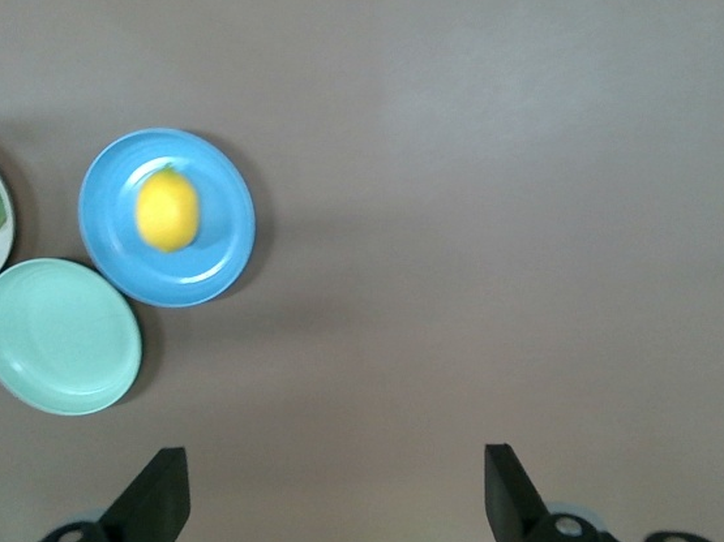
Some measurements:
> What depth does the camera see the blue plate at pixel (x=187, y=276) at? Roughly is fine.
58cm
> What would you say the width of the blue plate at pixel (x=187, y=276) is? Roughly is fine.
20cm
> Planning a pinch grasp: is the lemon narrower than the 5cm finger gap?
nope
